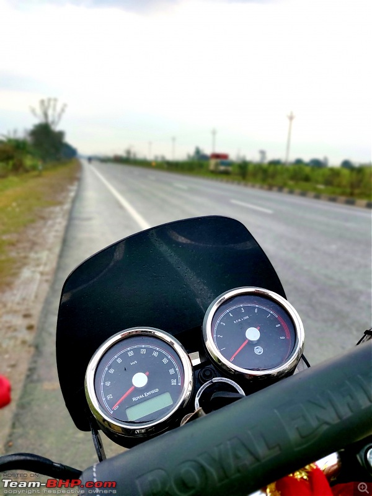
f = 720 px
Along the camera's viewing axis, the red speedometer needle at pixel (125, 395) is 59 centimeters out.
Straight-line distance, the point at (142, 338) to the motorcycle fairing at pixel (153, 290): 6 centimeters.
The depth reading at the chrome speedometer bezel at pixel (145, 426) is 55 centimeters.
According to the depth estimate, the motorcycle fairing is 67 centimeters from the camera.
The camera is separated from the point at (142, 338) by 62 centimeters.
